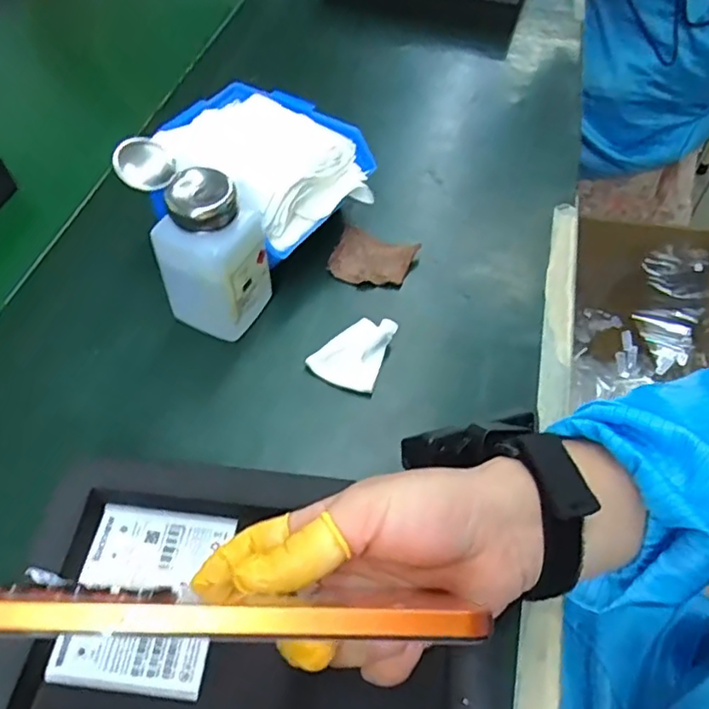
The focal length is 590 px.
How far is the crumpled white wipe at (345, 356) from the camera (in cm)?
39.0
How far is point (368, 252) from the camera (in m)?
0.431
